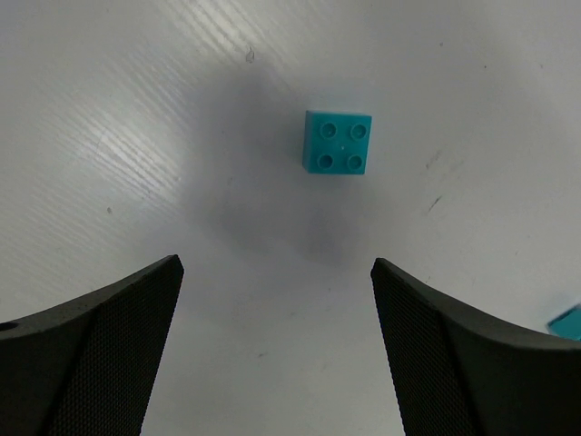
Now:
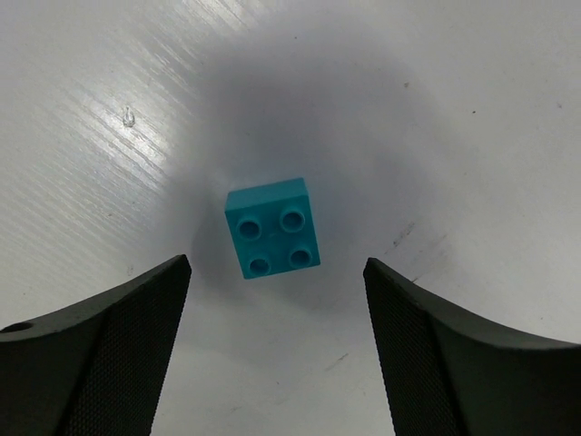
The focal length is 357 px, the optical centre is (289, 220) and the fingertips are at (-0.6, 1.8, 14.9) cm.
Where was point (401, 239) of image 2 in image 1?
[431, 163]
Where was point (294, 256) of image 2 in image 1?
[352, 159]
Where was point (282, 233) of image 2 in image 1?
[349, 139]
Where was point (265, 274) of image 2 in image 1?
[327, 171]
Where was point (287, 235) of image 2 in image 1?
[352, 141]
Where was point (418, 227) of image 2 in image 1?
[443, 154]
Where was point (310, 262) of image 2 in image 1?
[359, 169]
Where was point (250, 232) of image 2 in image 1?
[329, 132]
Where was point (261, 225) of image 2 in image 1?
[337, 130]
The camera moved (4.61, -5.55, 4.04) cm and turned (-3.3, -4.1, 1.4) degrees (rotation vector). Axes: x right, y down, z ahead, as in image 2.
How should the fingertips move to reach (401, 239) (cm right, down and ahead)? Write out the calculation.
Match in image 1: (431, 163)
Lens distortion: small
With the camera's turn undone = (431, 163) rotated by (3.3, 4.1, -1.4) degrees = (462, 136)
Shift in y = 136 - 239 = -103 px
Pixels from centre = 136 - 220 = -84 px
Depth = (focal length * move down - pixels from centre * move ahead) / shift = (357 * (-5.55) - (-84) * 4.04) / (-103) = (-1981.35 - (-339.36)) / (-103) = -1641.99 / (-103) = 15.9 cm
Right of the camera = (x - centre x) * depth / focal length = (401 - 289) * 15.9 / 357 = 5.0 cm
Down from the camera = (y - centre y) * depth / focal length = (239 - 220) * 15.9 / 357 = 0.8 cm
Offset = (right, down, depth) - fingertips = (5.0, 0.8, 15.9) - (-0.6, 1.8, 14.9) = (5.6, -1.0, 1.0) cm
Between the fingers? no
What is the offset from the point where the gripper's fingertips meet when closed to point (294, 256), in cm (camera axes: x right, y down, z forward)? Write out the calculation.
Match in image 1: (352, 159)
Lens distortion: small
With the camera's turn undone = (352, 159) rotated by (3.3, 4.1, -1.4) degrees = (378, 135)
Shift in y = 135 - 256 = -121 px
Pixels from centre = 135 - 220 = -85 px
Depth = (focal length * move down - pixels from centre * move ahead) / shift = (357 * (-5.55) - (-85) * 4.04) / (-121) = (-1981.35 - (-343.4)) / (-121) = -1637.95 / (-121) = 13.5 cm
Right of the camera = (x - centre x) * depth / focal length = (294 - 289) * 13.5 / 357 = 0.2 cm
Down from the camera = (y - centre y) * depth / focal length = (256 - 220) * 13.5 / 357 = 1.4 cm
Offset = (right, down, depth) - fingertips = (0.2, 1.4, 13.5) - (-0.6, 1.8, 14.9) = (0.8, -0.4, -1.4) cm
Between the fingers? maybe
